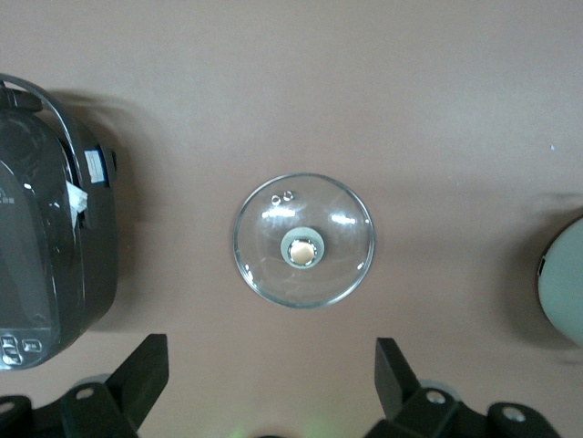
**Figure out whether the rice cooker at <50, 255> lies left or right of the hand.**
Left

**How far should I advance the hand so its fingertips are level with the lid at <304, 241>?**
39 centimetres

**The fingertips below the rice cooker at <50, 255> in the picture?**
Yep

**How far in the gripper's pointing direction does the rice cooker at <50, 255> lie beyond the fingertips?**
26 centimetres

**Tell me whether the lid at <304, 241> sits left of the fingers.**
Nope

